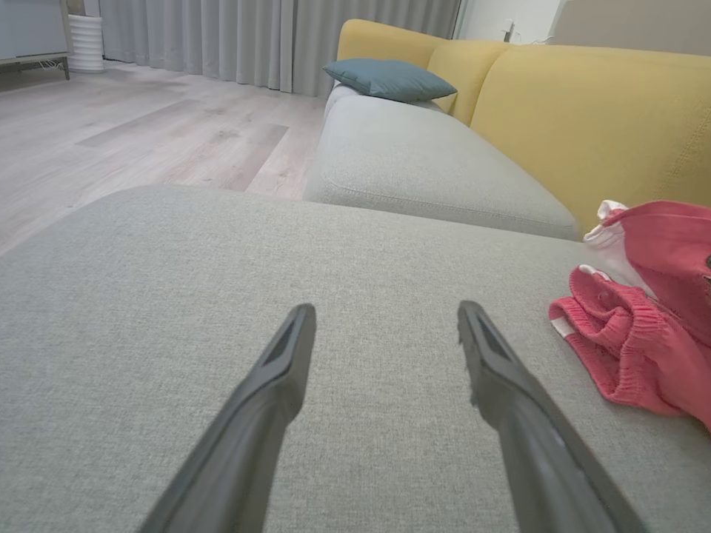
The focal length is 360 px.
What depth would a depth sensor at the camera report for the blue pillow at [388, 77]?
about 1608 mm
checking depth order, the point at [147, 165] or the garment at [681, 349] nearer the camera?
the garment at [681, 349]
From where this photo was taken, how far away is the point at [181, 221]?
about 378 mm
